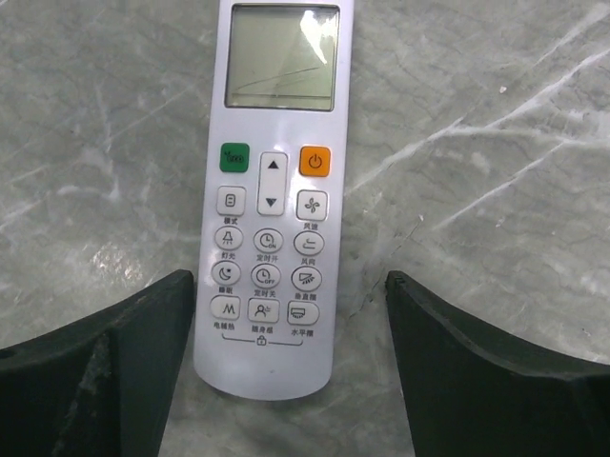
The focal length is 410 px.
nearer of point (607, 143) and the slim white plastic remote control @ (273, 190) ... The slim white plastic remote control @ (273, 190).
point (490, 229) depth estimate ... 15.4 centimeters.
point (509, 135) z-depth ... 15.5 centimeters.
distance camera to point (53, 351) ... 7.5 centimeters.
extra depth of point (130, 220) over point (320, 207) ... 2.5 centimeters.
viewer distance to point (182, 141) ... 15.8 centimeters.
